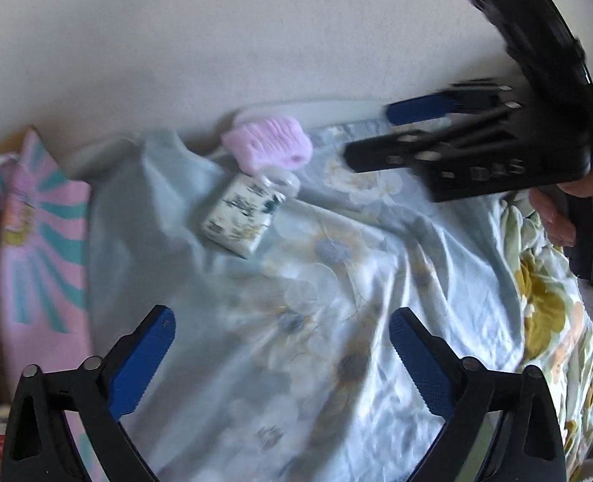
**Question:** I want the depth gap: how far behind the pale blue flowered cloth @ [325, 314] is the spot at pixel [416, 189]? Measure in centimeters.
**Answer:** My estimate is 9.3 cm.

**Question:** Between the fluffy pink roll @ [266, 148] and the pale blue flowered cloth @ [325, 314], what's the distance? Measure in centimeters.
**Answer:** 15.8 cm

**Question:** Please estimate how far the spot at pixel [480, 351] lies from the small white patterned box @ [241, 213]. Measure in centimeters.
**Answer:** That's roughly 30.3 cm.

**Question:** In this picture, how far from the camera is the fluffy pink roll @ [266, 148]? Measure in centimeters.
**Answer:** It's about 23.3 cm away.

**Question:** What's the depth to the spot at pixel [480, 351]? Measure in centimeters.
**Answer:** Roughly 22.9 cm from the viewpoint.

